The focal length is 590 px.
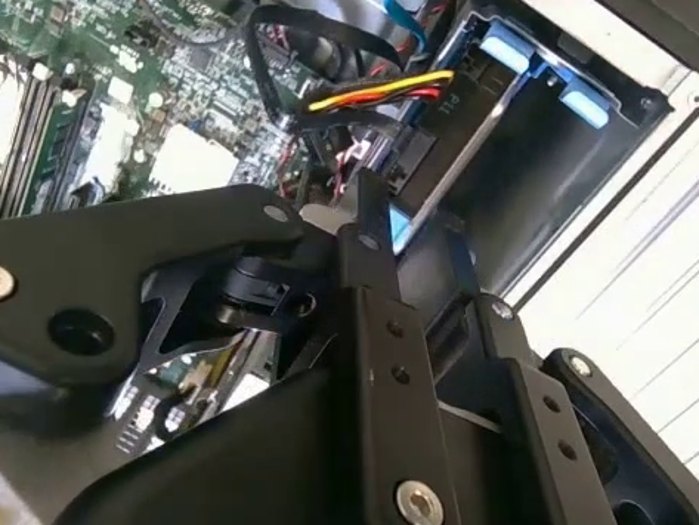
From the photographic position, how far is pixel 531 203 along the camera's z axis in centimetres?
24.6

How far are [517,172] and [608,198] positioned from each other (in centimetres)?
8.8

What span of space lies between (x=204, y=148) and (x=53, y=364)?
1.046 feet

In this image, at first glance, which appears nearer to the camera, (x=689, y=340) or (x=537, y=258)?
(x=537, y=258)

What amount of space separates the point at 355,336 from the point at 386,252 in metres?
0.03

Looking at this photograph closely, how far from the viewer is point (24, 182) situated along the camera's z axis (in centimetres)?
38.4

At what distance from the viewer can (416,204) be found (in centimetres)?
21.9

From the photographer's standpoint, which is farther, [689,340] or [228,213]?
[689,340]

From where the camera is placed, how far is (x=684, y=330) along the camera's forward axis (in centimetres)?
39.4

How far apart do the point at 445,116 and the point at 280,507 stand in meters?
0.16

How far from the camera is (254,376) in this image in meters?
0.26

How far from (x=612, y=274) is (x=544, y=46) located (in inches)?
9.71

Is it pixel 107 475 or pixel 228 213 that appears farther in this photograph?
pixel 228 213

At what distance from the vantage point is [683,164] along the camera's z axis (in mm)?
336

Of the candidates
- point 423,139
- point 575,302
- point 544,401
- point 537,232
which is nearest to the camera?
point 544,401

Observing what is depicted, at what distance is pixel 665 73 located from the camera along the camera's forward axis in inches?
6.39

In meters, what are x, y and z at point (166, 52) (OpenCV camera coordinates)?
(-0.108, -0.124, 0.346)

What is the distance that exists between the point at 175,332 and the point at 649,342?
390mm

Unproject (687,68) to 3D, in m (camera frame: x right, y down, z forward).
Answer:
(0.098, -0.056, 0.161)

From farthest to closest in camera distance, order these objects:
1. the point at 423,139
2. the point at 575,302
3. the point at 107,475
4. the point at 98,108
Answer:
1. the point at 575,302
2. the point at 98,108
3. the point at 423,139
4. the point at 107,475

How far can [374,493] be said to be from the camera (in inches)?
2.54

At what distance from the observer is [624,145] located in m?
0.19

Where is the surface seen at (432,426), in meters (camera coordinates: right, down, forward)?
(0.011, 0.022, 0.077)
